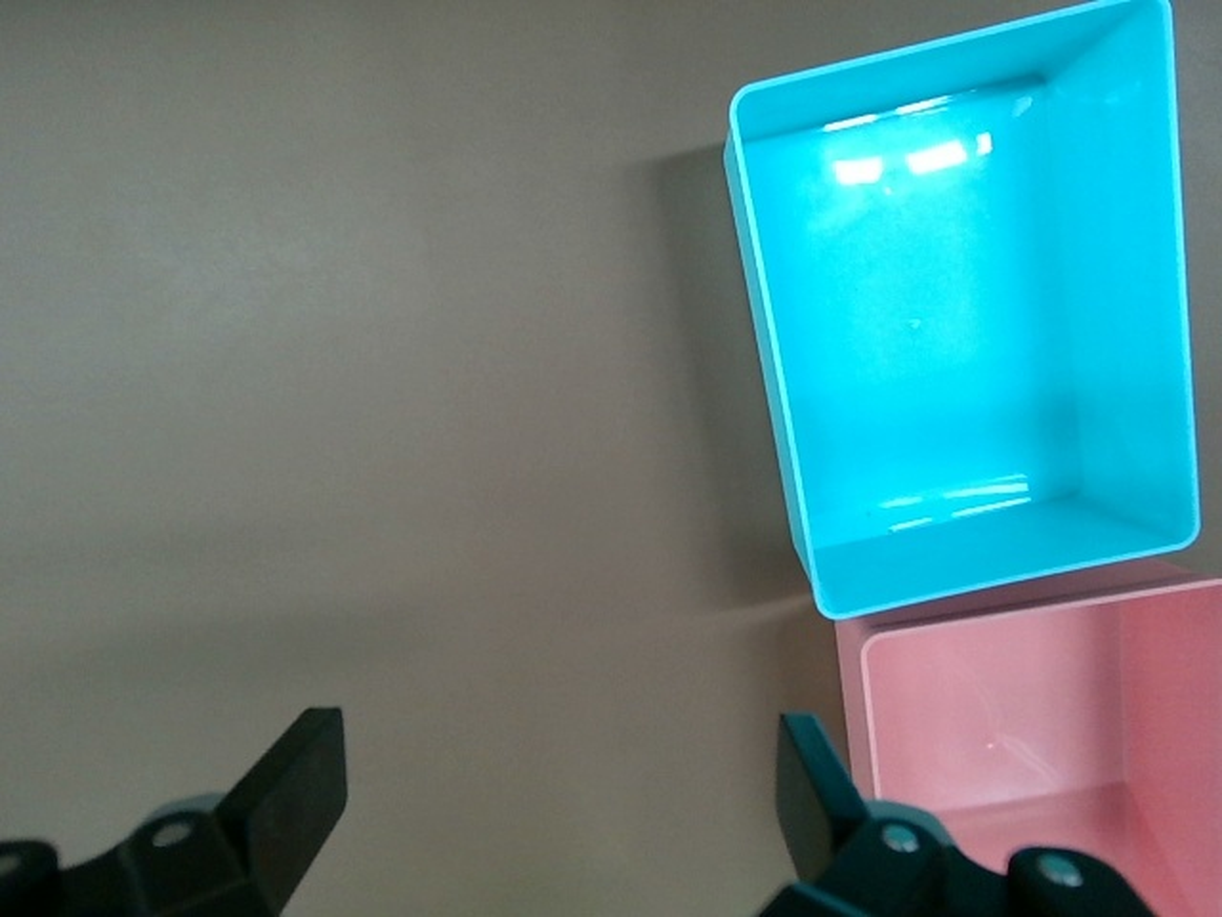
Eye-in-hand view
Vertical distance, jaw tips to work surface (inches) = 15.0
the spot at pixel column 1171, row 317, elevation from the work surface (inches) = 3.8
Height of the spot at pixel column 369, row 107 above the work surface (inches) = 0.0
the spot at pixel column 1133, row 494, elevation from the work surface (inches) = 2.2
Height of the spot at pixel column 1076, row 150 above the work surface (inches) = 0.9
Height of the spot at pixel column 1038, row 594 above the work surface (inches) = 3.1
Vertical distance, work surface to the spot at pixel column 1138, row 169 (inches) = 3.1
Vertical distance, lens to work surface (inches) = 20.9
